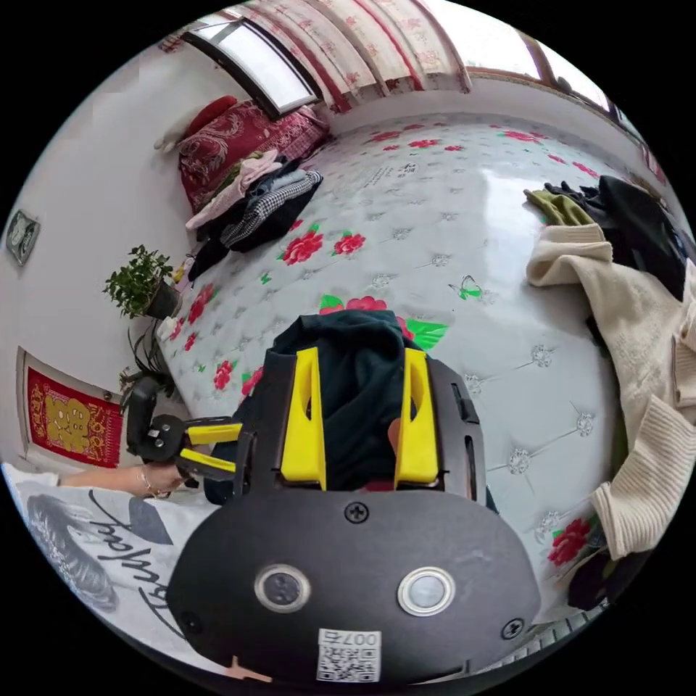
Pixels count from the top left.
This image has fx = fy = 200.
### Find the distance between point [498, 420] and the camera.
It's about 239 mm away.

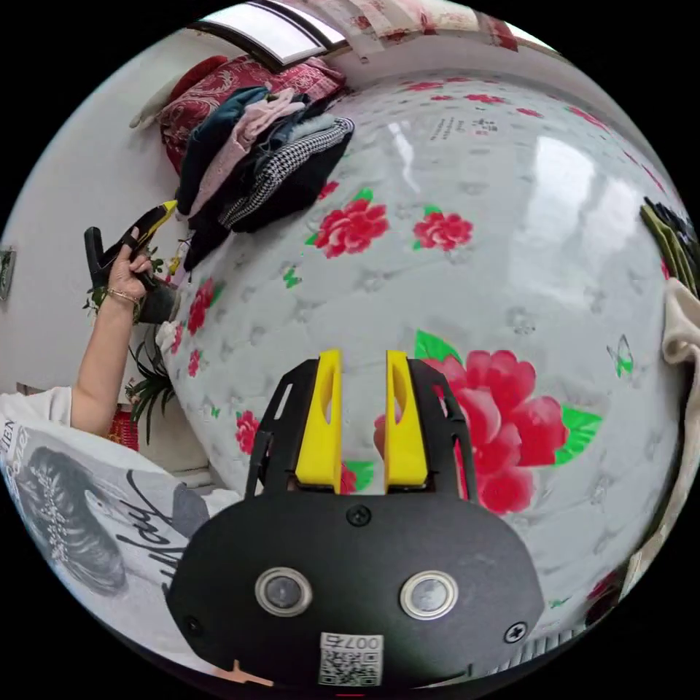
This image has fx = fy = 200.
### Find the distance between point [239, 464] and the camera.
It's about 366 mm away.

